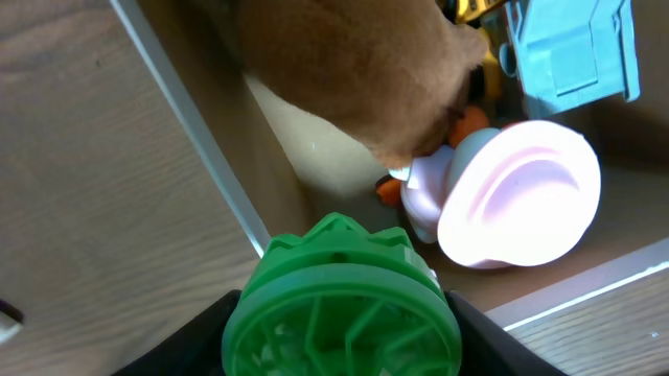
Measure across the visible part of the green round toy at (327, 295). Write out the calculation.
Actual size: about 4.3 cm
Endpoints: (241, 295), (443, 295)
Size in the image = 443 - 241 = 202 px
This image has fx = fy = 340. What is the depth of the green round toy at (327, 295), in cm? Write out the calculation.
Depth = focal length * actual size / size in the image = 340 * 4.3 / 202 = 7.2 cm
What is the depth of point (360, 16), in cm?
11.3
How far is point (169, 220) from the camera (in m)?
0.225
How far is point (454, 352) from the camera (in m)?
0.069
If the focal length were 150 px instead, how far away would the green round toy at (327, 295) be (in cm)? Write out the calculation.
Depth = focal length * actual size / size in the image = 150 * 4.3 / 202 = 3.2 cm
